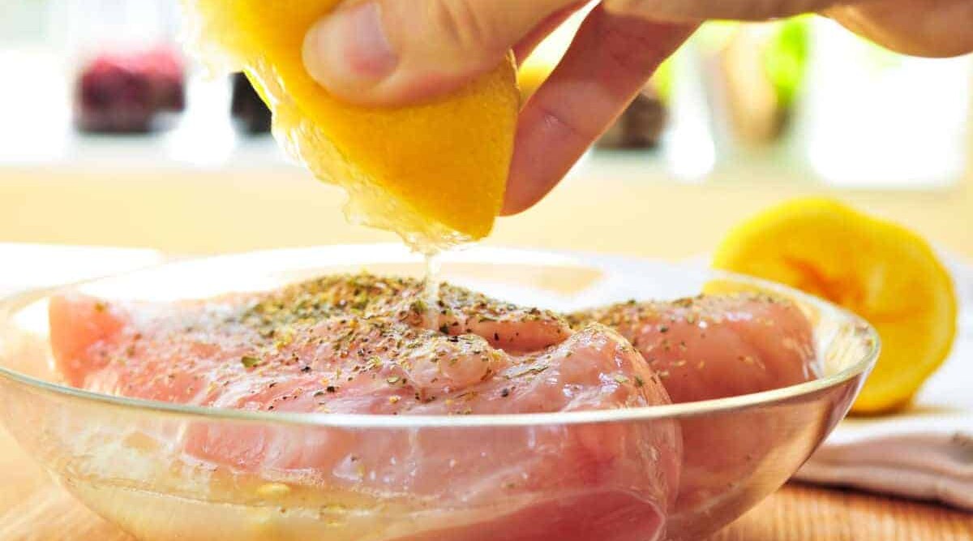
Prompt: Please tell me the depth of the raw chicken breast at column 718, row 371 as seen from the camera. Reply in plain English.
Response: In camera coordinates, the raw chicken breast at column 718, row 371 has a depth of 55.6 cm.

